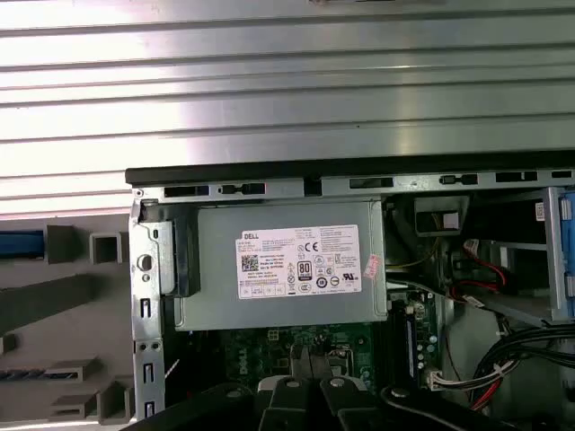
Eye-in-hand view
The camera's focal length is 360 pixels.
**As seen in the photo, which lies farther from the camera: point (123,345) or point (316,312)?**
Point (123,345) sits farther back.

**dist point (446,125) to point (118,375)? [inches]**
Just about 17.4 in.

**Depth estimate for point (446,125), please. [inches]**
Point (446,125) sits about 15.3 in away.

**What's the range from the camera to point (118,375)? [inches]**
Around 14.4 in.

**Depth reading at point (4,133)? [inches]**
Estimated at 14.9 in.

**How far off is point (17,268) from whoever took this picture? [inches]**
About 14.5 in from the camera.

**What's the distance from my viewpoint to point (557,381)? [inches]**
15.0 in or so.

